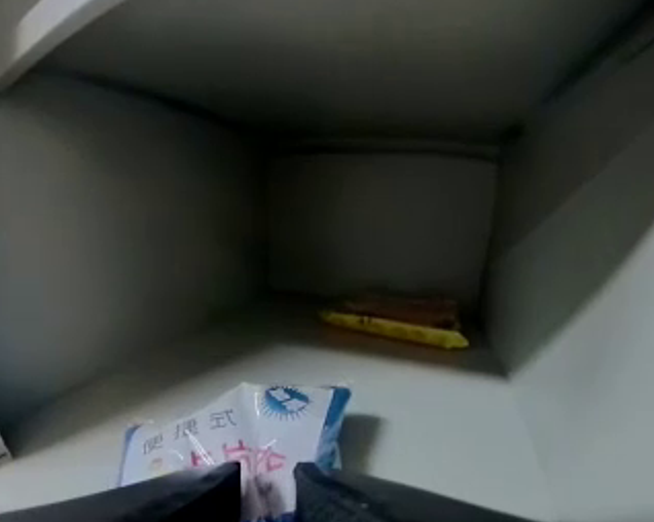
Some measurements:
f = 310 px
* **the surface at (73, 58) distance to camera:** 12 centimetres
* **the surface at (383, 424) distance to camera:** 17 centimetres
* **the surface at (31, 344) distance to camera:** 13 centimetres
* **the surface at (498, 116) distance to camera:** 25 centimetres
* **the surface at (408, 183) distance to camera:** 38 centimetres
